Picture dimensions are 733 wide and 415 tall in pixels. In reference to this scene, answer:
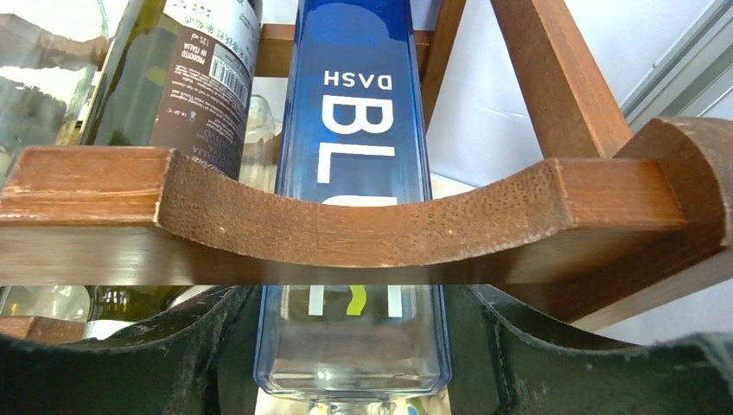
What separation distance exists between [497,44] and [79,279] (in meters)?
0.29

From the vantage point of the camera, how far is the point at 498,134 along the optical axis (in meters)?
0.34

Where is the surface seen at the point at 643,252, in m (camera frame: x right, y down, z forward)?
(0.057, 0.009, 0.076)

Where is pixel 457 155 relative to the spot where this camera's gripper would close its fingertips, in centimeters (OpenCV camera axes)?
(9.7, -7.7, 23.3)

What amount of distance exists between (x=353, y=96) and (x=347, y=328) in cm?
9.5

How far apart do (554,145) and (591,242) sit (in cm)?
4.9

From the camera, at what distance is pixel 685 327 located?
20.7 centimetres

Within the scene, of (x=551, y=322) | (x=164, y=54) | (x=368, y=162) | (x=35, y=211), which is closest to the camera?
(x=35, y=211)

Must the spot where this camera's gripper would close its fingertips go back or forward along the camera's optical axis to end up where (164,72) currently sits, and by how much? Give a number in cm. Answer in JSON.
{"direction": "forward", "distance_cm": 2.9}

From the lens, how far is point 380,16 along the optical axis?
18.2 centimetres

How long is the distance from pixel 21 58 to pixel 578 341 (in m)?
0.31

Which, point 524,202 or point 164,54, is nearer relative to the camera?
point 524,202

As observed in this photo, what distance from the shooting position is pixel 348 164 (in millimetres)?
140

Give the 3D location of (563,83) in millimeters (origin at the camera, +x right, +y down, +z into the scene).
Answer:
(58, -37, 109)

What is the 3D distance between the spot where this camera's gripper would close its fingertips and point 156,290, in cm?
9.0

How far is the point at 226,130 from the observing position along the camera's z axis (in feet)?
0.62

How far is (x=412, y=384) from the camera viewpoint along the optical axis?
10.8 cm

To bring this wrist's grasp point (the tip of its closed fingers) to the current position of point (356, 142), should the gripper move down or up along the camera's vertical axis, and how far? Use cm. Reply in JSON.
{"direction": "up", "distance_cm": 4.7}

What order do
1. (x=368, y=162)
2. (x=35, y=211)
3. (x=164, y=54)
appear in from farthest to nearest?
(x=164, y=54), (x=368, y=162), (x=35, y=211)

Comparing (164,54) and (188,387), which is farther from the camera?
(164,54)

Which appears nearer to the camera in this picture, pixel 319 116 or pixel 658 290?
pixel 658 290

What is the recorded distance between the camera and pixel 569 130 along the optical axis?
106 mm

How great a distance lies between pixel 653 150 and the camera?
0.07 m

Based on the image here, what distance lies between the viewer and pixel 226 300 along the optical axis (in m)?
0.09

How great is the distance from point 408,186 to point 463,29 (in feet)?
0.63

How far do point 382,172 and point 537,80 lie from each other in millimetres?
61

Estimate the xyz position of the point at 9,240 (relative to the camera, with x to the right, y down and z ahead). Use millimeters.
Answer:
(-63, 5, 65)
